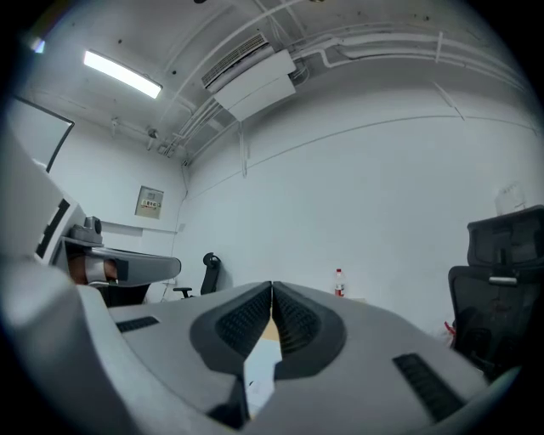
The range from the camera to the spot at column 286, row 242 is 111 centimeters.
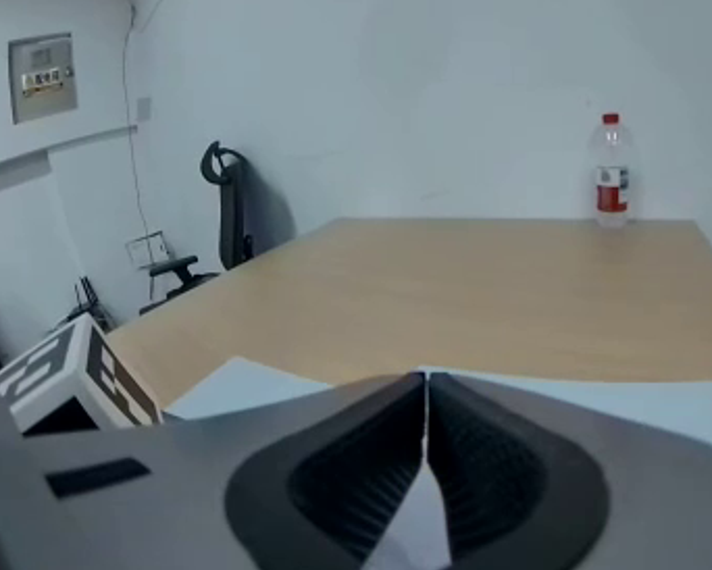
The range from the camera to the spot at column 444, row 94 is 63 centimeters.
